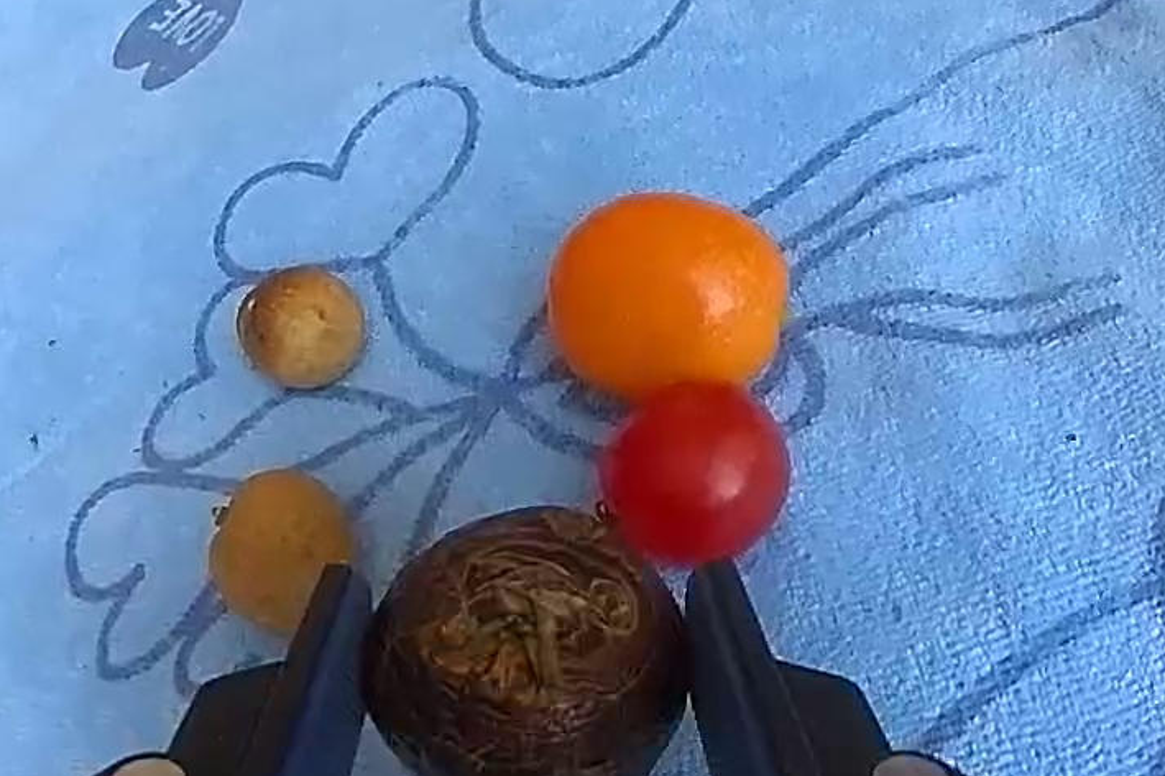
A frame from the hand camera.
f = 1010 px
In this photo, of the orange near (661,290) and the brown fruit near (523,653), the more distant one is the orange.
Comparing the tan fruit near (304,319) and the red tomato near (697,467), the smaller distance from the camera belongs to the red tomato.
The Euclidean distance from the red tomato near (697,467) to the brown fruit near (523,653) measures 5 centimeters.
